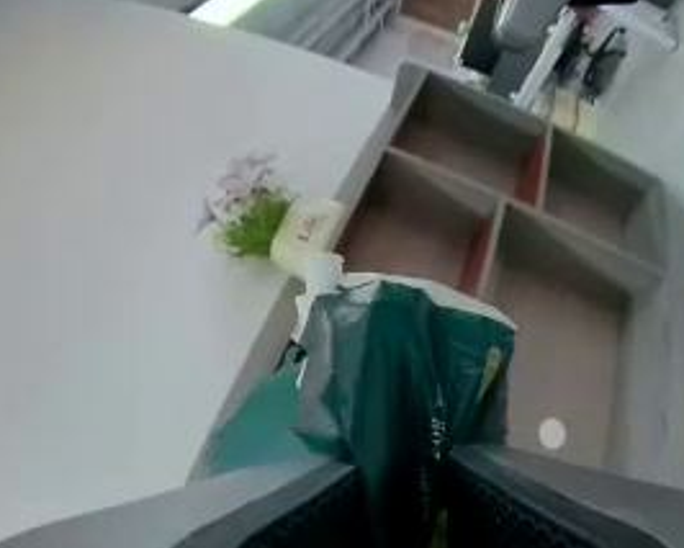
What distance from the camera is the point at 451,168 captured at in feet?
2.363

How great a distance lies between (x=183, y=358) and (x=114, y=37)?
0.850 meters

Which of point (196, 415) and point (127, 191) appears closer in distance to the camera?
point (196, 415)

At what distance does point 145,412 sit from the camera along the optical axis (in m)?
0.502

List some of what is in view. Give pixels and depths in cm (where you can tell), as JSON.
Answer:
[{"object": "shelf", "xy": [482, 207], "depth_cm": 59.0}, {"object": "crumpled green wrapper", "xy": [415, 428]}]

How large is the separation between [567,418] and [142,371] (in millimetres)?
674

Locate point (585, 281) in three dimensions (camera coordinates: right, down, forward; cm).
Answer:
(45.3, 1.6, 64.6)

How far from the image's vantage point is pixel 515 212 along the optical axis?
0.580 metres

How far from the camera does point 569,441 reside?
56.1cm

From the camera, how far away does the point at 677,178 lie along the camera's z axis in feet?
2.070

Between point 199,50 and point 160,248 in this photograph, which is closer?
point 160,248

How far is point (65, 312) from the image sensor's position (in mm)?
548

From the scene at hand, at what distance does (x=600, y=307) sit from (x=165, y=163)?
87.2 centimetres

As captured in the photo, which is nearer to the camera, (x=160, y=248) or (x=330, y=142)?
(x=160, y=248)

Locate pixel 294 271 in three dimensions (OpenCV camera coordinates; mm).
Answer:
(-64, -3, 523)

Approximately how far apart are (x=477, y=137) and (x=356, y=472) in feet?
2.515

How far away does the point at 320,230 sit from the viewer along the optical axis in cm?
52.0

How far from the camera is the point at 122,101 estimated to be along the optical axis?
2.442ft
